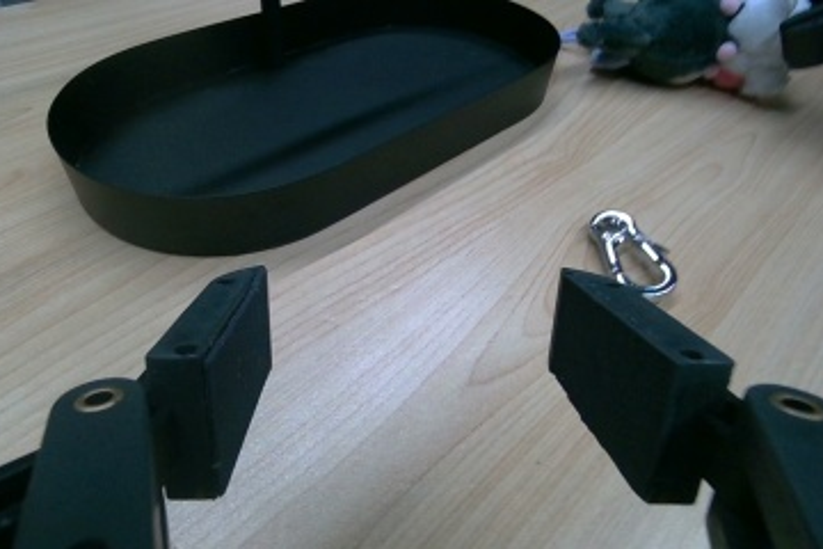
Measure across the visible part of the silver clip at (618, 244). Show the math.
Real span ≈ 4.2 cm
Endpoints: (593, 218), (665, 291)
Apparent span = √((665 − 593)² + (291 − 218)²) = 103 px
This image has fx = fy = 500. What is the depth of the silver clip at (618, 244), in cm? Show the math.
Depth = focal length × real span / apparent span = 500 × 4.2 / 103 = 20.4 cm
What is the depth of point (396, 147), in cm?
22.0
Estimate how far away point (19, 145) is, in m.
0.254
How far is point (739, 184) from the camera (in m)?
0.248
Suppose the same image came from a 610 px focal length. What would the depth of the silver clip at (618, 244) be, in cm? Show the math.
Depth = focal length × real span / apparent span = 610 × 4.2 / 103 = 24.9 cm
